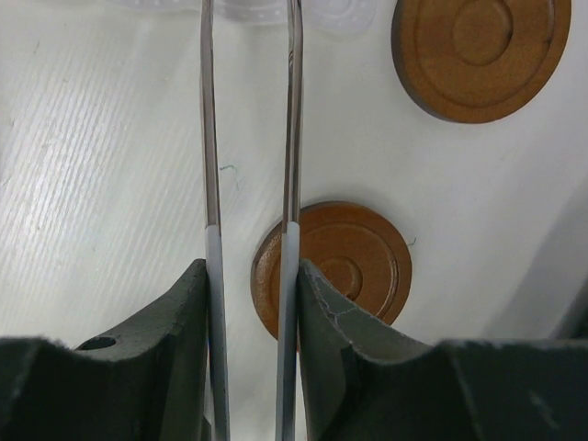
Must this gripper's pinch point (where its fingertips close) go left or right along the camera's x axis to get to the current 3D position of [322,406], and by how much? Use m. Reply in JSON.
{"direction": "right", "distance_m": 0.022}

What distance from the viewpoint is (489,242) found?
0.299 metres

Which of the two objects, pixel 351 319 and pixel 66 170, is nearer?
pixel 351 319

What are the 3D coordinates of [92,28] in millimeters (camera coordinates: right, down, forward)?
(-110, -104, 206)

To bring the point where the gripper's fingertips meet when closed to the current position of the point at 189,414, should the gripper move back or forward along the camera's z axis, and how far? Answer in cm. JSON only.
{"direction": "back", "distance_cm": 5.4}

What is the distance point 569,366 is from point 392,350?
0.121 feet

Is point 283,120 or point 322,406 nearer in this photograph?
point 322,406

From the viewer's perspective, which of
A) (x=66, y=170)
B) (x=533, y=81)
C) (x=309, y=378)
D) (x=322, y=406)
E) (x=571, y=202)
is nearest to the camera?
(x=322, y=406)

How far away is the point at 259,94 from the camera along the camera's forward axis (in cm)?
23.6

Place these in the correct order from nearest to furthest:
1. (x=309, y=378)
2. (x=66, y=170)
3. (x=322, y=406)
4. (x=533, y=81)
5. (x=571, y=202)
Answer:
(x=322, y=406), (x=309, y=378), (x=66, y=170), (x=533, y=81), (x=571, y=202)

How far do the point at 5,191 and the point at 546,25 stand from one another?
339 mm

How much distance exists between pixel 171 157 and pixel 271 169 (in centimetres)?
6.2

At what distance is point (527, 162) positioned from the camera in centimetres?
28.8

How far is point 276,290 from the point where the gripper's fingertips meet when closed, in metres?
0.115

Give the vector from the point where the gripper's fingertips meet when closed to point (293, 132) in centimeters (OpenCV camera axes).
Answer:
(1.5, -7.1, 9.7)

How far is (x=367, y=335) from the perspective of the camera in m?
0.079

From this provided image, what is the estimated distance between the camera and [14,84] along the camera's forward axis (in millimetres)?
204

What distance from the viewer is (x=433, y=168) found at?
27.3cm

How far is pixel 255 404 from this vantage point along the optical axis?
29.2 centimetres

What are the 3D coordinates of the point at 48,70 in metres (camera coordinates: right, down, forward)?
(-0.135, -0.083, 0.206)

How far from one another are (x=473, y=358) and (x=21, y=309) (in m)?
0.278

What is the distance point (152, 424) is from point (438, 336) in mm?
286

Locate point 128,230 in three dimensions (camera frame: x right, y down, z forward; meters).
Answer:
(-0.103, 0.006, 0.238)

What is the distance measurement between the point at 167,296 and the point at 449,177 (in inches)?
8.98

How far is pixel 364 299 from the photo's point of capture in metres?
0.278

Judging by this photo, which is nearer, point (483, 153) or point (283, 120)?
point (283, 120)

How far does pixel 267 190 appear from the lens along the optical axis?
0.252 m
